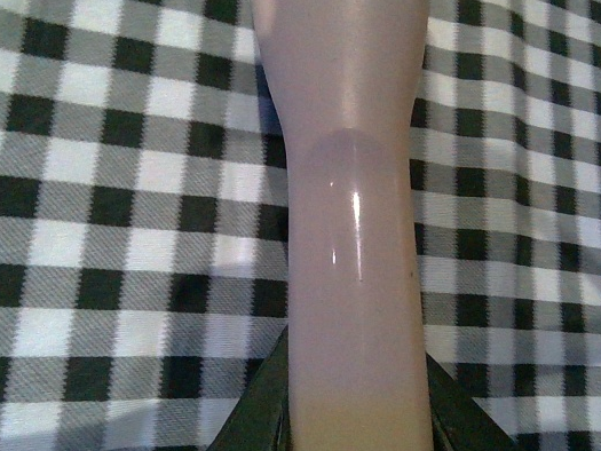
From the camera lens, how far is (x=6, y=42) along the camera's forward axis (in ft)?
0.354

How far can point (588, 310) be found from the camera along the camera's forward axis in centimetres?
14.5

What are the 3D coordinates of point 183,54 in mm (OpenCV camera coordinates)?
(-30, -45, 120)

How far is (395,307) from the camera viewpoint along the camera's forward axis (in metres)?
0.074

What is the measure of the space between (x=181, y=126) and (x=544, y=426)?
13.4cm

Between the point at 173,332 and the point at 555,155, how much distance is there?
134mm

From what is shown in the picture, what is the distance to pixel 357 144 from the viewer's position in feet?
0.268

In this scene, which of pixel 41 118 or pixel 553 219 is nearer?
pixel 41 118

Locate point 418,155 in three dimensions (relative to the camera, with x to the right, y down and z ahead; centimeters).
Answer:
(3.5, -2.1, 13.4)

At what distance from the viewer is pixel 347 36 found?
86 mm

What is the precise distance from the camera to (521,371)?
0.435ft

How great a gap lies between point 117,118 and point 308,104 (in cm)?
5.2

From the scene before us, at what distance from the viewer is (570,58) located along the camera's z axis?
0.540 ft

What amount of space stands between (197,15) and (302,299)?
0.087m

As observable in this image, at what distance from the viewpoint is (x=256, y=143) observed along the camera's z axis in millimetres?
121

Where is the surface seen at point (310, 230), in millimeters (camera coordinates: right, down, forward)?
(2, 1, 80)

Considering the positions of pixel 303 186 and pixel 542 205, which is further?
pixel 542 205

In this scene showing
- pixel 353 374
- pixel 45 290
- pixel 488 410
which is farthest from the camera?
pixel 488 410

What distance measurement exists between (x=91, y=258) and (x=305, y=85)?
61mm

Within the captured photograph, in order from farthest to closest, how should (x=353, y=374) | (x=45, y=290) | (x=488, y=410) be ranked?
(x=488, y=410)
(x=45, y=290)
(x=353, y=374)

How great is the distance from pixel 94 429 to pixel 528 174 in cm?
14.2

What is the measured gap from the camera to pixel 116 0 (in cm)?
11.7

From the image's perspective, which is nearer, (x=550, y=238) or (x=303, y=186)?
(x=303, y=186)
